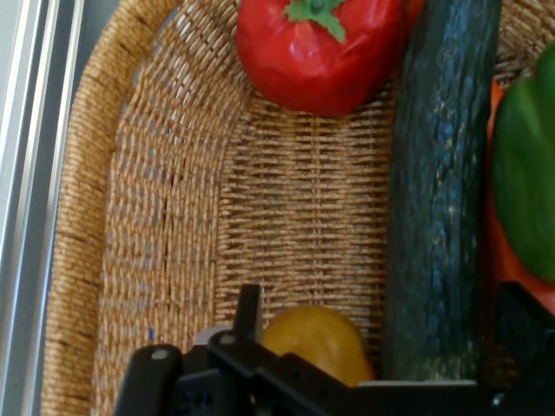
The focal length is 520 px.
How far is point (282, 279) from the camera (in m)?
0.26
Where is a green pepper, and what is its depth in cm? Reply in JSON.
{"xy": [530, 173], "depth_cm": 17.4}
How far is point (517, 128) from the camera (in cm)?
18.2
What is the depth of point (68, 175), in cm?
22.6
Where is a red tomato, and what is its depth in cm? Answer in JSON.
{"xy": [312, 52], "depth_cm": 21.9}
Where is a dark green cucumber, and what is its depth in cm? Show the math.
Position in the image: (434, 216)
Edges: (390, 186), (481, 192)
Size in the image = sqrt((481 - 390)^2 + (192 - 186)^2) = 91 px
True size: about 3.4 cm
Distance from the camera = focal length * true size / size in the image = 520 * 3.4 / 91 = 19.4 cm
